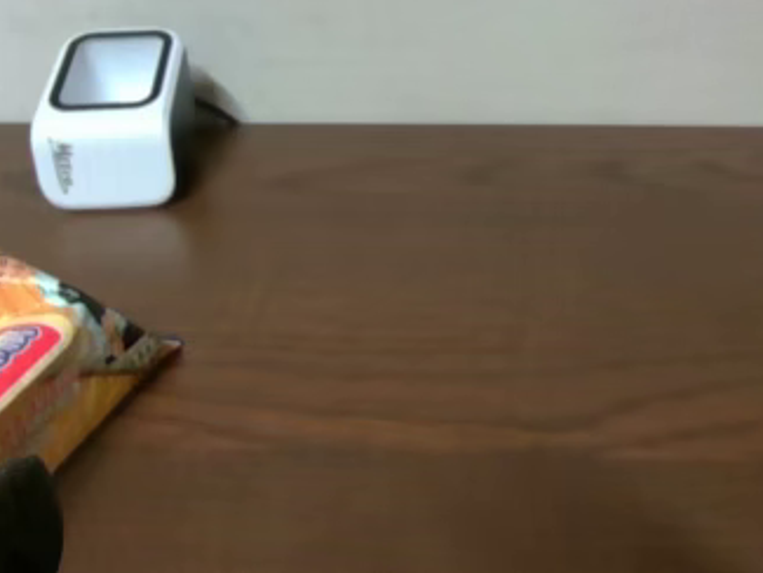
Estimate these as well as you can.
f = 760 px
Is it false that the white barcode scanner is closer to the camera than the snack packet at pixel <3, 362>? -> yes
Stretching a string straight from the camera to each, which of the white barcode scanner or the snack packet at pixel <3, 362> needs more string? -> the white barcode scanner
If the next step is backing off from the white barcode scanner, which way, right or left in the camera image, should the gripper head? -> right
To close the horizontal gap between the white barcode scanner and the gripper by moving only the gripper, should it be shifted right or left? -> left
